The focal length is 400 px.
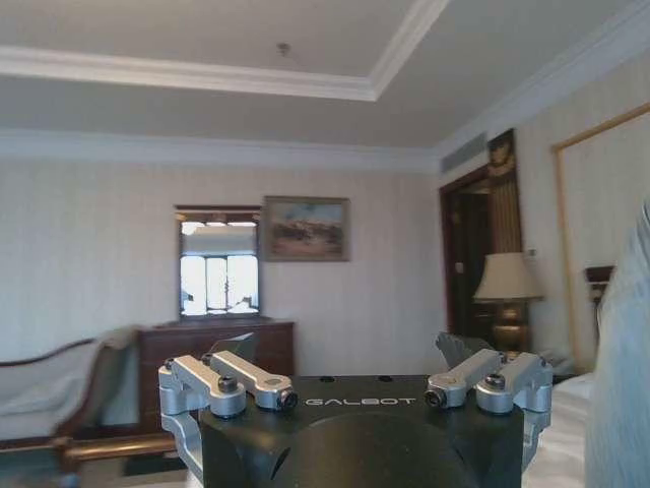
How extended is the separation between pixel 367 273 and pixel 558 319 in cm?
172.8

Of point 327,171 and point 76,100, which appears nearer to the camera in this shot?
point 76,100

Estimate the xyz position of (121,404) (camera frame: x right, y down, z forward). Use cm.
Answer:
(-159.4, 120.8, 311.0)

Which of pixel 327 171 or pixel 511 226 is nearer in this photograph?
pixel 511 226

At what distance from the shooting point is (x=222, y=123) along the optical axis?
10.703 feet

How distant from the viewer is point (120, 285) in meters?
3.357

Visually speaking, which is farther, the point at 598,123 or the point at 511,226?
the point at 511,226

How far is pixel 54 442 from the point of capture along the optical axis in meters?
2.434

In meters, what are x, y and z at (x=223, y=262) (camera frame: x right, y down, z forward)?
(-0.898, 0.117, 3.549)

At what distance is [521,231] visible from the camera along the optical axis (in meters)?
2.891

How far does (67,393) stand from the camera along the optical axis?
2593mm

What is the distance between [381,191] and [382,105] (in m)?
1.075

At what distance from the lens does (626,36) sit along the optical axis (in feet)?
6.841

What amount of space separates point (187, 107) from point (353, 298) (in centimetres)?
217.8

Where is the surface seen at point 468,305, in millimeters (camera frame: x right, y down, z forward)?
(1403, 547, 3910)

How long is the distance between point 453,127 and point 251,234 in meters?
2.040

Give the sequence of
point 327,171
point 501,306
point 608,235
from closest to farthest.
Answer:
point 608,235 → point 501,306 → point 327,171

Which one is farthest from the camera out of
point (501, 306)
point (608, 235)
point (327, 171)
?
point (327, 171)

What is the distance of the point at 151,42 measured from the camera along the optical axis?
2.360m

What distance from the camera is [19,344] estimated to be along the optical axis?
3138 mm

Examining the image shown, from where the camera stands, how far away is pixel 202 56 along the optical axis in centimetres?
252.4

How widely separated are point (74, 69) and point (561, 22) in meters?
2.866

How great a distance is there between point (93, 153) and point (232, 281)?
5.266 feet
